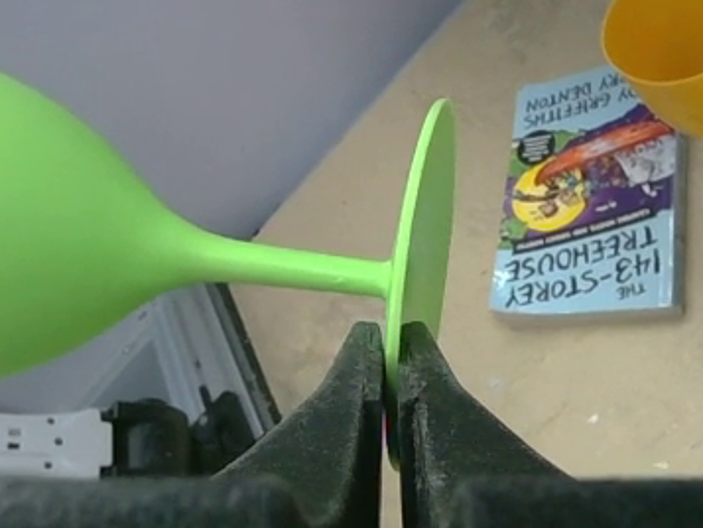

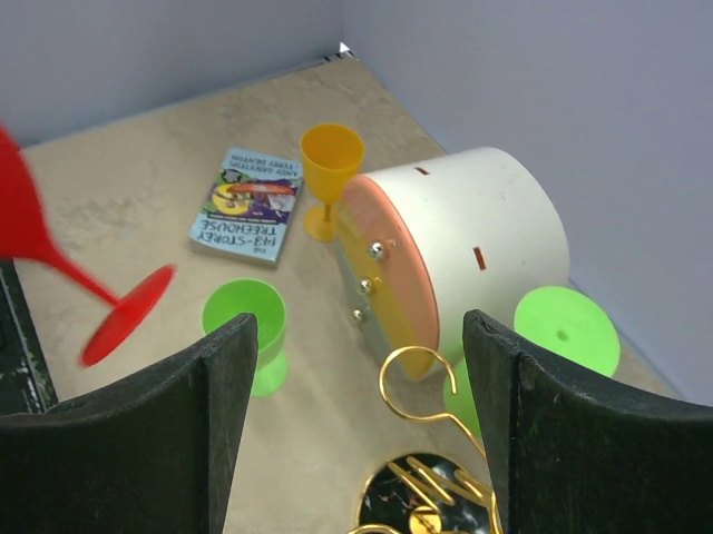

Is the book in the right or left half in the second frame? left
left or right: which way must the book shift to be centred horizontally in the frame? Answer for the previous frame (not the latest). left
